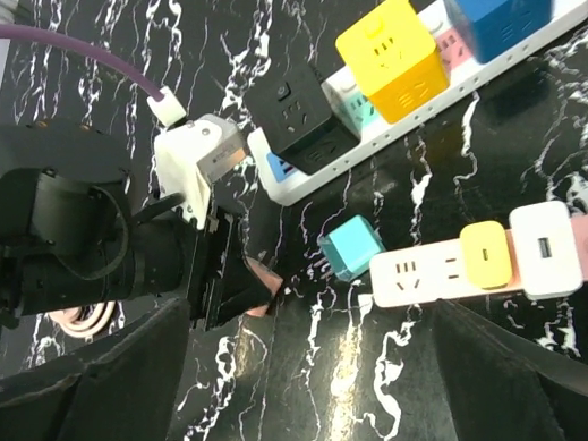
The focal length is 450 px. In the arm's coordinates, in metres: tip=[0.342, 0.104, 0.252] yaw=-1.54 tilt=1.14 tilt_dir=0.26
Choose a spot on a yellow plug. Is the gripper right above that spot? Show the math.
Yellow plug: pixel (392, 54)
Where the gripper would land: (446, 332)
Gap right in the picture ~ -0.006 m
Gap up in the picture ~ 0.192 m
Picture right, in the arm's axes = (cos(yaw), sin(yaw)) = (cos(-1.54), sin(-1.54)) = (0.031, -1.000)
Picture up, in the arm's axes = (-sin(yaw), cos(yaw)) = (1.000, 0.031)
Move = gap right * picture right + gap up * picture up = -0.006 * (0.031, -1.000) + 0.192 * (1.000, 0.031) = (0.192, 0.012) m
Target = tip + move = (0.342, 0.104) + (0.192, 0.012) = (0.534, 0.116) m
Distance to move = sqrt(0.192**2 + 0.012**2) = 0.192 m
Lined up (within 0.02 m)? 0.192 >= 0.02, so no
